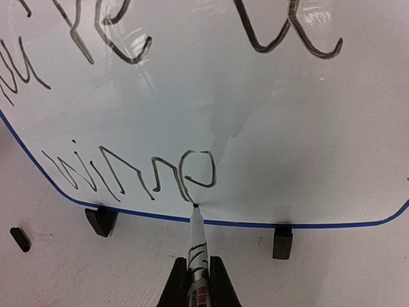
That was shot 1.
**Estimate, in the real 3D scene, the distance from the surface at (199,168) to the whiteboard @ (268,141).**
The distance of the surface at (199,168) from the whiteboard @ (268,141) is about 4.1 centimetres.

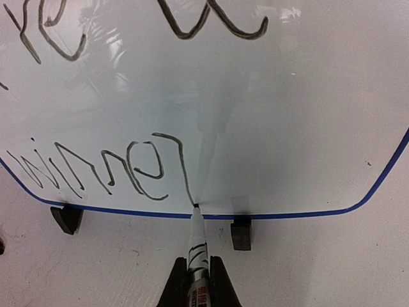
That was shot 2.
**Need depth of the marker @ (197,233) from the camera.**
The camera's distance to the marker @ (197,233) comes out to 11.7 centimetres.

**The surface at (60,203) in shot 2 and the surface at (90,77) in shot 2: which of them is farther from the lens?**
Seen from the camera, of the surface at (60,203) in shot 2 and the surface at (90,77) in shot 2 the further one is the surface at (60,203) in shot 2.

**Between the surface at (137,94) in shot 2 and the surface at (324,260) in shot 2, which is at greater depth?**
Between the surface at (324,260) in shot 2 and the surface at (137,94) in shot 2, the one that lies farther from the camera is the surface at (324,260) in shot 2.

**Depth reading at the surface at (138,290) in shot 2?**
The depth of the surface at (138,290) in shot 2 is 15.0 centimetres.

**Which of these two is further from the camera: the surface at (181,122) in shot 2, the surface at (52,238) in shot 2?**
Depth comparison of the surface at (181,122) in shot 2 and the surface at (52,238) in shot 2: the farther is the surface at (52,238) in shot 2.

